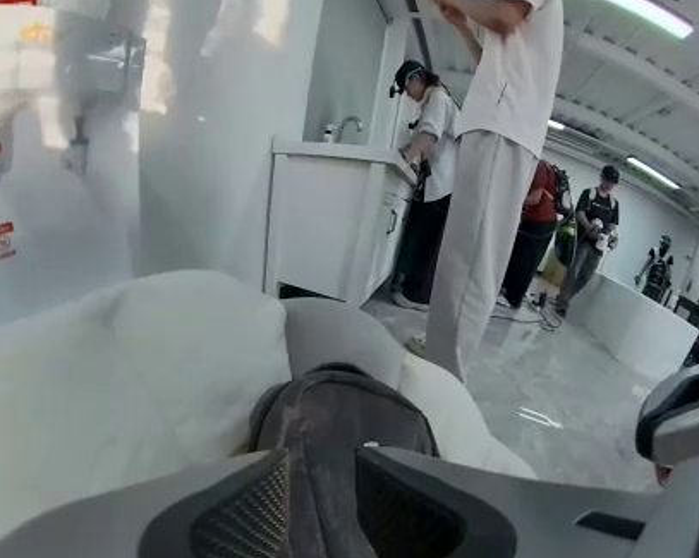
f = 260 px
Distance of the point at x=498, y=265 from the lens? Answer in centimeters.
73.3
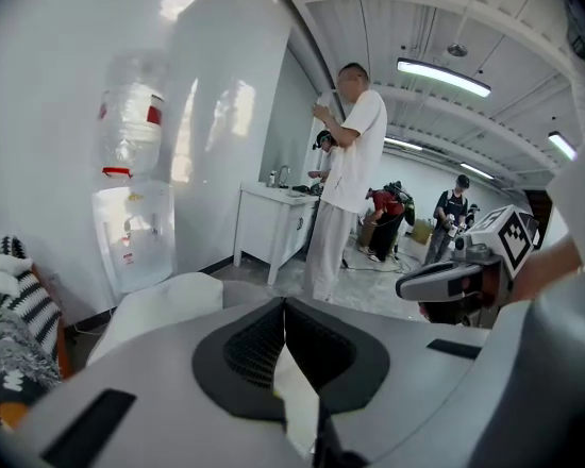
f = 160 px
Distance of the point at x=404, y=165 from the lens? Answer in centimeters.
443.2
